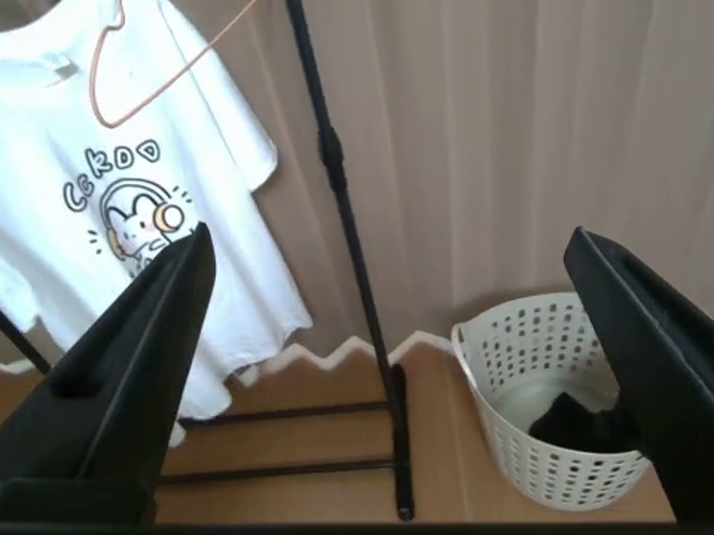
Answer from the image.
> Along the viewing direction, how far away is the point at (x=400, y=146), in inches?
40 inches
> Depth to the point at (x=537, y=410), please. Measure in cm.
120 centimeters
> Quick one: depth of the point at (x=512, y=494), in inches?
42 inches
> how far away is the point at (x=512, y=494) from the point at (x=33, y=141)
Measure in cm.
111 centimeters
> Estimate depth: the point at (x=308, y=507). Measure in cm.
113 centimeters
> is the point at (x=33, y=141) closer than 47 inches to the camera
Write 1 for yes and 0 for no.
1
